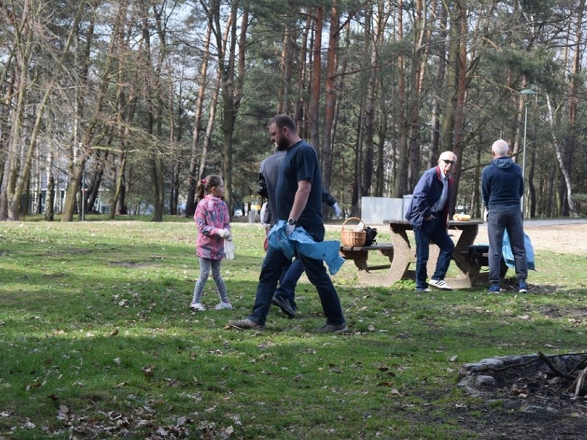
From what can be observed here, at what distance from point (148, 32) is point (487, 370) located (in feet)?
111

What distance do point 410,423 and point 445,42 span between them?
32575 millimetres

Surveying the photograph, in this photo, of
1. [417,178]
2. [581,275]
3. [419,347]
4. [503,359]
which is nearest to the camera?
[503,359]

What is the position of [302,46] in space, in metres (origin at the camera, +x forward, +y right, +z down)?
(44.69, 0.47, -8.87)

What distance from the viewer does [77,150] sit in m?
33.3

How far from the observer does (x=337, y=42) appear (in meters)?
40.7

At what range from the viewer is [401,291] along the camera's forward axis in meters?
12.3

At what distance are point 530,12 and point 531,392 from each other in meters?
31.6

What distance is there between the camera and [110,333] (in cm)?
790

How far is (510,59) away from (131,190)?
37.1 meters

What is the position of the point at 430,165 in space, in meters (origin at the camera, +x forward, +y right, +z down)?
(46.81, 7.34, -2.94)

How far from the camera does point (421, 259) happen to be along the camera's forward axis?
40.1ft

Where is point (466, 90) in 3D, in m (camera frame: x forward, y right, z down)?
(41.18, 8.17, -6.13)

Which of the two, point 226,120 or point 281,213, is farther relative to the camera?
point 226,120

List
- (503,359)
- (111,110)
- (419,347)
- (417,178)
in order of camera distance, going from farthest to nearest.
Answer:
1. (417,178)
2. (111,110)
3. (419,347)
4. (503,359)

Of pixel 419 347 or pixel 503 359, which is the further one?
pixel 419 347

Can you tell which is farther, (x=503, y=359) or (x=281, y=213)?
(x=281, y=213)

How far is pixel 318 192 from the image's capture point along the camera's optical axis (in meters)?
8.20

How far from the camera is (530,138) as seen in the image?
4115 centimetres

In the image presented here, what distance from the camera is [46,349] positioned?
6849mm

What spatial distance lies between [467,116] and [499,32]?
547 centimetres

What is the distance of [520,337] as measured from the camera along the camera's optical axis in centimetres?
868

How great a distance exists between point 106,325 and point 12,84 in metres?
27.1
